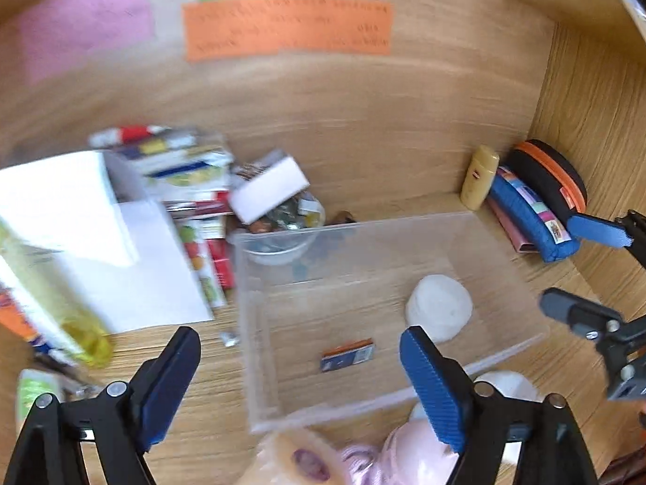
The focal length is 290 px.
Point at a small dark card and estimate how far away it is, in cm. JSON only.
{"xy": [347, 356], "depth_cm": 22.3}
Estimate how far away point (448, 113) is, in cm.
31.8
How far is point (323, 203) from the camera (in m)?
0.372
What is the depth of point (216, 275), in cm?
26.1
